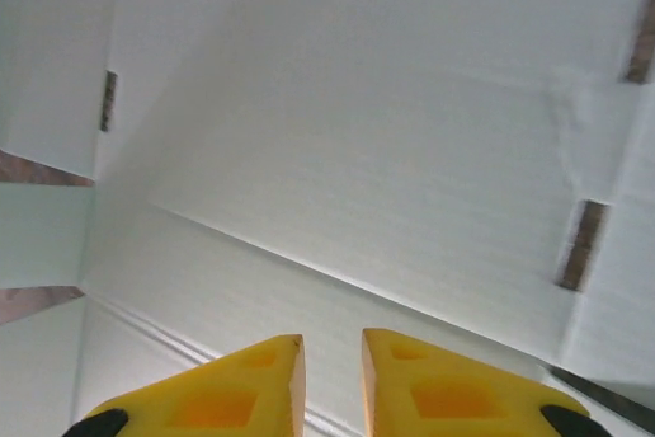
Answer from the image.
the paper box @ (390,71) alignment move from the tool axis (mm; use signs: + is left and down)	(-15, -41)
